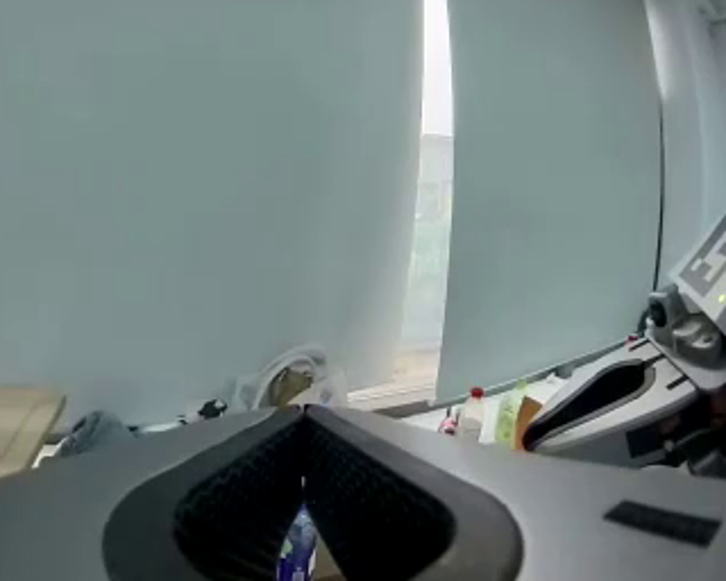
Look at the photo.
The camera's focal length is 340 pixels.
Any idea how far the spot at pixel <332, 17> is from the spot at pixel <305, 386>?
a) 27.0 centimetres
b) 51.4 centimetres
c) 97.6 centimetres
c) 97.6 centimetres
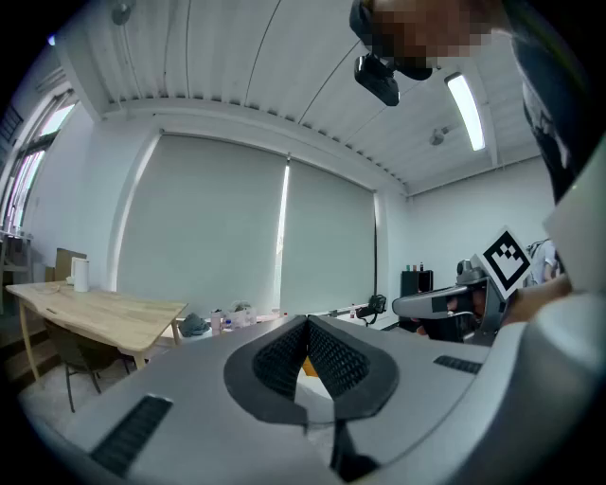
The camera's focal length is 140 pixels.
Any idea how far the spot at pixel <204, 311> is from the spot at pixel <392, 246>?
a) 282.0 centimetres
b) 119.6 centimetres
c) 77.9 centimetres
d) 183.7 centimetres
a) 282.0 centimetres
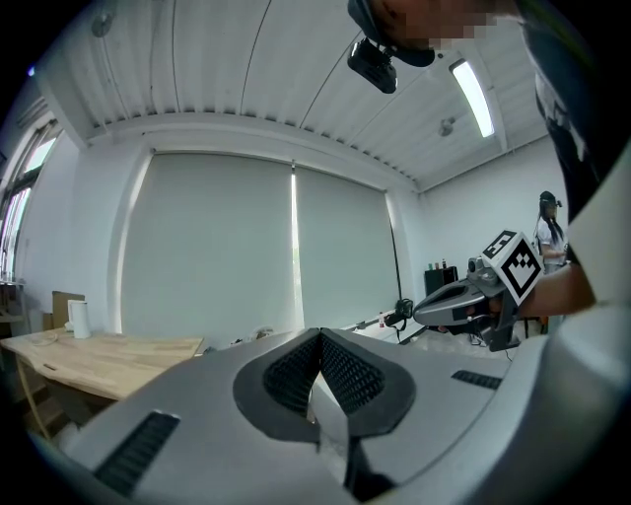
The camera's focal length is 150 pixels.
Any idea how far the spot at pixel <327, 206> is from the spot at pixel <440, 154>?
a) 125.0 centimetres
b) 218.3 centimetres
b) 218.3 centimetres
